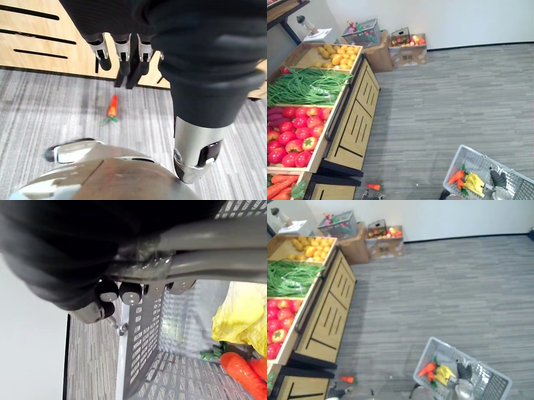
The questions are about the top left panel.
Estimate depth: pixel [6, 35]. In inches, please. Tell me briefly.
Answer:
Close to 17.5 inches.
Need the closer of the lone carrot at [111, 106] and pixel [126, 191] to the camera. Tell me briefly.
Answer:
Pixel [126, 191] is closer.
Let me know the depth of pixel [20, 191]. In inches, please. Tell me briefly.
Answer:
Looks like 4.9 inches.
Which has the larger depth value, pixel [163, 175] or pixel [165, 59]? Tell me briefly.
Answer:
Pixel [163, 175] is deeper.
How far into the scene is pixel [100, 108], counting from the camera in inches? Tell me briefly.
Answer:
Maybe 27.9 inches.
